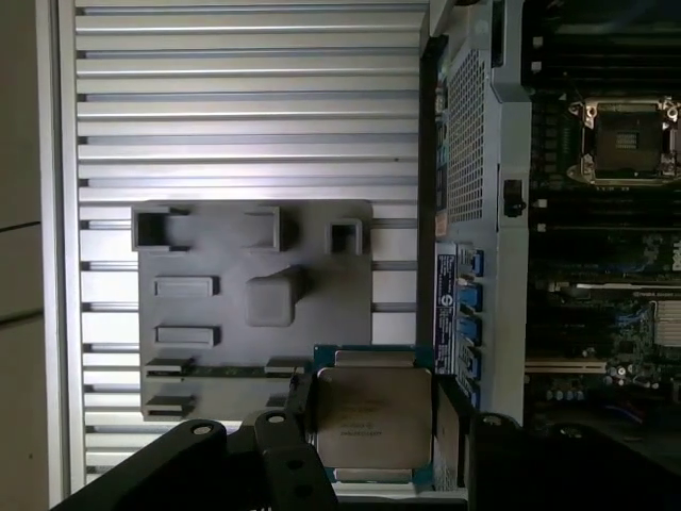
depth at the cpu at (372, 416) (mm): 155
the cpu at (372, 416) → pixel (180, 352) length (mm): 291
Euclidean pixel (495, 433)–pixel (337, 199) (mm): 305
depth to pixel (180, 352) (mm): 395
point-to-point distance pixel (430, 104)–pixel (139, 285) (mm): 313
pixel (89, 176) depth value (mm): 397
